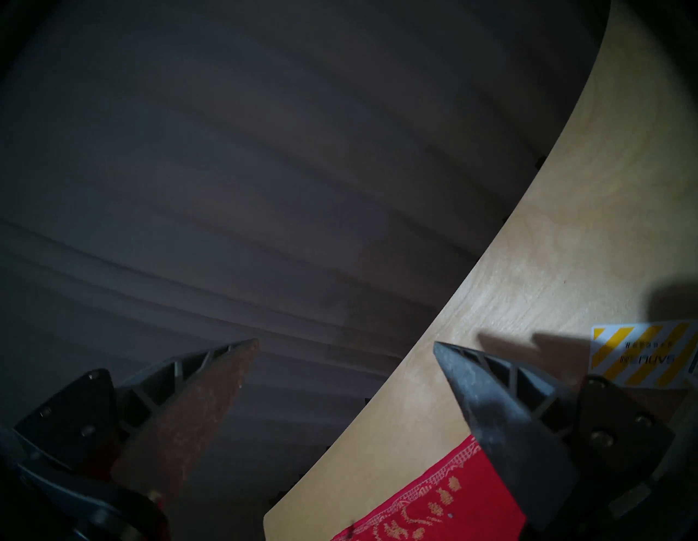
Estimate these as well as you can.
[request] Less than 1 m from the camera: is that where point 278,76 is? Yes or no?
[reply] Yes
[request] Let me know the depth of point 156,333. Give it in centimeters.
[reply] 76.5 cm
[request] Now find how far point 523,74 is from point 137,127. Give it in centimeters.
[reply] 106.7 cm
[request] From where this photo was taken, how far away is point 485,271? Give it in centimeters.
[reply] 23.6 cm
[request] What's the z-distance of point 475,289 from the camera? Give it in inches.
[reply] 9.4 in
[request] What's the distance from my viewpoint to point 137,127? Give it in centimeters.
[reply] 51.0 cm
